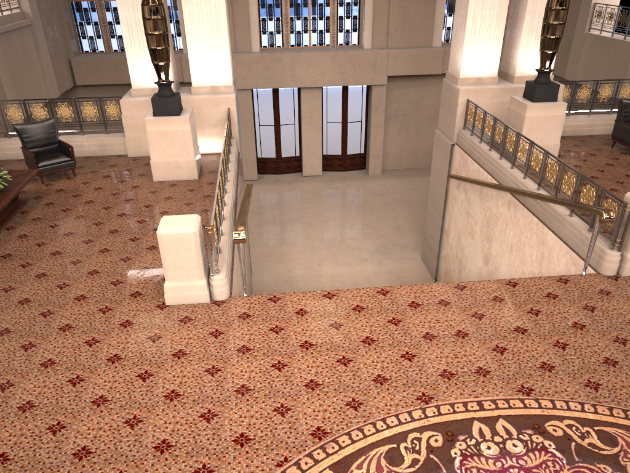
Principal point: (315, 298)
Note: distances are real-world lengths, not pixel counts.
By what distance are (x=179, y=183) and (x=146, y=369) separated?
4.56 meters

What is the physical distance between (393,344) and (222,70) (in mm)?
6584

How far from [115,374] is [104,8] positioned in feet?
46.3

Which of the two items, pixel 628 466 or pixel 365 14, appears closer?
pixel 628 466

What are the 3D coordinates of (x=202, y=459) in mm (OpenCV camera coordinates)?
(-794, 1131, 3812)

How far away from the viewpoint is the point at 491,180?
8.55 meters

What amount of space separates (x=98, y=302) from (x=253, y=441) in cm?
262

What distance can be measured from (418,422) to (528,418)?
2.77 feet

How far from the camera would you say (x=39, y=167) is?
8.39 meters

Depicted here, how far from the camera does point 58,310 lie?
546 centimetres

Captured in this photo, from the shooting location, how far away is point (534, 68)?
9.80m

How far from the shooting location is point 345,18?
15692 millimetres

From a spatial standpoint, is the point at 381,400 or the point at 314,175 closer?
the point at 381,400

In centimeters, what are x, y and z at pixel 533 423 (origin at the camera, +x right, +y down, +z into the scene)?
(164, 94, 408)

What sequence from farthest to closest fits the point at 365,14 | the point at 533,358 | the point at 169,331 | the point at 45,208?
the point at 365,14 → the point at 45,208 → the point at 169,331 → the point at 533,358

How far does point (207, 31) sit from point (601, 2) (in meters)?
10.7

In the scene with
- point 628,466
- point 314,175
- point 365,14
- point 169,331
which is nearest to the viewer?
point 628,466

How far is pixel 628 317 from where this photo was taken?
17.1ft

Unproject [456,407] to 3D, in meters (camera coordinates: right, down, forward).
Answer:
(1.10, 0.85, 4.23)

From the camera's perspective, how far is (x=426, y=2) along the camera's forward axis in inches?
594

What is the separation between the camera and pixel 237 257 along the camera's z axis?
7073 millimetres

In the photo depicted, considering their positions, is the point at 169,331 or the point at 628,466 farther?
the point at 169,331

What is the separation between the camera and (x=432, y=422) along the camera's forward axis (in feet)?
13.4
